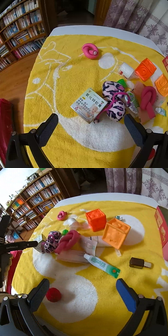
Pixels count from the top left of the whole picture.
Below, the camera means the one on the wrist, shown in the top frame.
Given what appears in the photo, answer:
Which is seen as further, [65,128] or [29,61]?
[29,61]

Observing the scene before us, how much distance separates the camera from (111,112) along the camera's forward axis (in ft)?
0.460

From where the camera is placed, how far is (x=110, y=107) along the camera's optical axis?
0.476ft

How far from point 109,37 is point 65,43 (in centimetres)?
20.7

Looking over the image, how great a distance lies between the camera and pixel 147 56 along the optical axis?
27.2 centimetres

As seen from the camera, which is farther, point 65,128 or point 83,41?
point 83,41

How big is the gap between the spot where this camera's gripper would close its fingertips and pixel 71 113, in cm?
5.8

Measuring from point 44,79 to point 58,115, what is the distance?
0.355 ft

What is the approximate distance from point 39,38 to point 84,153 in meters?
1.423

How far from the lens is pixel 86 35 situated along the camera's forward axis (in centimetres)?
31.2

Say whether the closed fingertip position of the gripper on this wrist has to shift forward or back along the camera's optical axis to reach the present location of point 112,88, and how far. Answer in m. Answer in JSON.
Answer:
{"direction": "forward", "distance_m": 0.032}

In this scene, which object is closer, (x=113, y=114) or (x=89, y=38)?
(x=113, y=114)

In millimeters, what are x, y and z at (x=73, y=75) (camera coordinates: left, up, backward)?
(28, 23, -211)

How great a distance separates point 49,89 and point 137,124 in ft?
0.655

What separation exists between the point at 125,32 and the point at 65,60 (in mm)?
415

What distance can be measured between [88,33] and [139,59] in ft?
0.843

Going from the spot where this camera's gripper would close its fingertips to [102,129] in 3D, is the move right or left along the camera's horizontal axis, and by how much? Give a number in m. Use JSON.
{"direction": "right", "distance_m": 0.029}

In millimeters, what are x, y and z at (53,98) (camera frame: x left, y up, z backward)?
(75, -34, -182)

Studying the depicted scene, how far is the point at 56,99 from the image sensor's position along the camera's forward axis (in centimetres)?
18.0

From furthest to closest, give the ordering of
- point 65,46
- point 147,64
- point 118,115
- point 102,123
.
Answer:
point 65,46
point 147,64
point 102,123
point 118,115

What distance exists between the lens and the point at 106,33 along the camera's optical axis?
1.096 ft

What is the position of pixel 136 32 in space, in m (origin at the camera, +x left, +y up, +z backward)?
(-0.431, 0.453, -0.456)

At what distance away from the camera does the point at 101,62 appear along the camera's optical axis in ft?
0.771

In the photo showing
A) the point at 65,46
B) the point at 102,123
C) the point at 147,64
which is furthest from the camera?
the point at 65,46

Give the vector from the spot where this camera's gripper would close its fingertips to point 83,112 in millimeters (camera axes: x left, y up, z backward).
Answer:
(12, -4, -5)

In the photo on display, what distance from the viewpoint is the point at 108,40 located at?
0.300 m

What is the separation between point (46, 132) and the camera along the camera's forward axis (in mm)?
69
